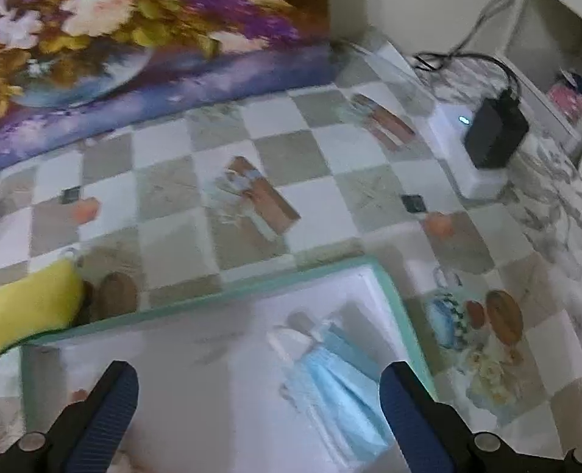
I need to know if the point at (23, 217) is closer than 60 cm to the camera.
Yes.

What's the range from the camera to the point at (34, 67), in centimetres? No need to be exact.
30

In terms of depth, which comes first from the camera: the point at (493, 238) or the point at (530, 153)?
point at (493, 238)

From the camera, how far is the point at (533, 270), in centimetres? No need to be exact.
32

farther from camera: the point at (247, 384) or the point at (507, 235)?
point at (507, 235)

